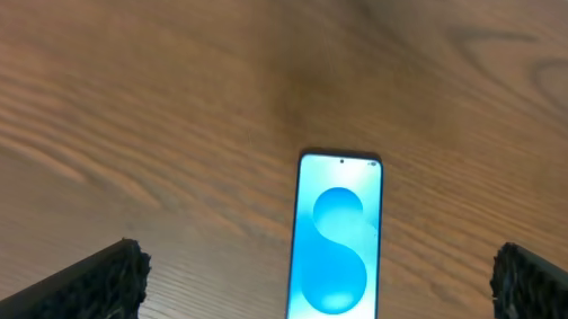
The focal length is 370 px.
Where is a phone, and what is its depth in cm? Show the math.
Pixel: (334, 281)
Opposite edges: (292, 242), (378, 246)
Span in the image = √((378 − 292)² + (246 − 242)²) = 86 px
True span ≈ 7.4 cm
Depth = focal length × true span / span in the image = 370 × 7.4 / 86 = 31.8 cm
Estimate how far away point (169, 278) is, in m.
0.284
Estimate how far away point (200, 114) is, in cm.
31.1
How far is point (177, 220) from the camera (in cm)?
29.3
